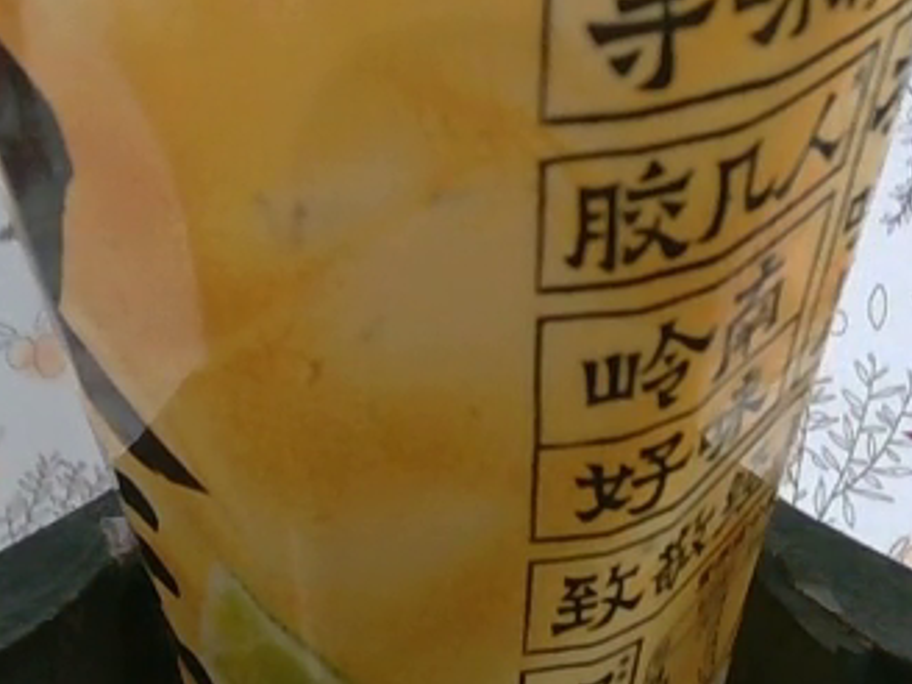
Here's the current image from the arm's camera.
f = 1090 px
- tool tip to the amber-yellow bottle at (399, 190): 102 mm
